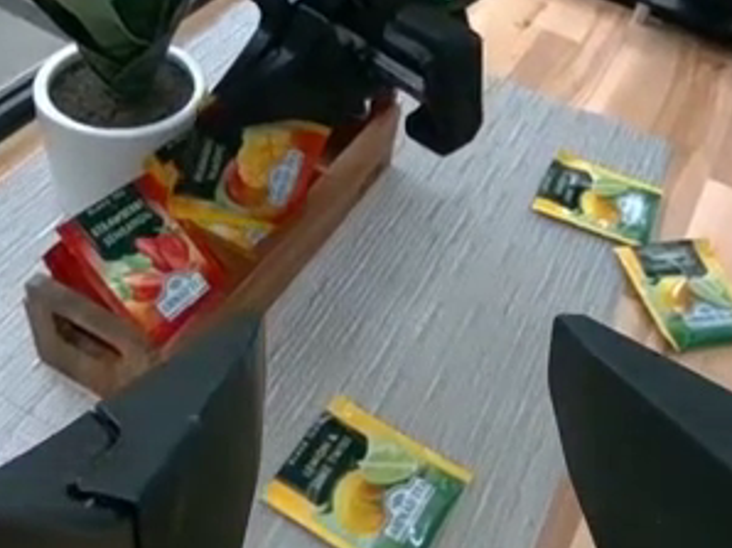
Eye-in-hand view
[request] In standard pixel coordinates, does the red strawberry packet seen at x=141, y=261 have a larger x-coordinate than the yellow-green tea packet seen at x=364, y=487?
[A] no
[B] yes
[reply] [A] no
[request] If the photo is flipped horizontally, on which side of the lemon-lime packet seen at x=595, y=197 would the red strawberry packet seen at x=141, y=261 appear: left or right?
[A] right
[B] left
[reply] [A] right
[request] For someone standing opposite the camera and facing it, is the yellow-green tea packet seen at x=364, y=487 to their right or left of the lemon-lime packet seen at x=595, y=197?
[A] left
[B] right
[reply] [B] right
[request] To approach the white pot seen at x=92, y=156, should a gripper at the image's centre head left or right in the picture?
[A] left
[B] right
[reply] [A] left
